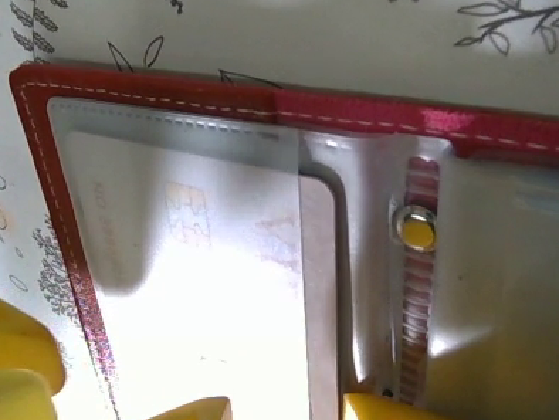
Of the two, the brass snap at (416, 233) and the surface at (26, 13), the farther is the surface at (26, 13).
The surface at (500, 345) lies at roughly three inches from the camera.
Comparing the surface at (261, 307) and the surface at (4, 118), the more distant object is the surface at (4, 118).
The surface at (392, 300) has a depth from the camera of three inches.
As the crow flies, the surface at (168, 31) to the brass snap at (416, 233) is two inches.
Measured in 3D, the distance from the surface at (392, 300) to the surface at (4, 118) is four inches.
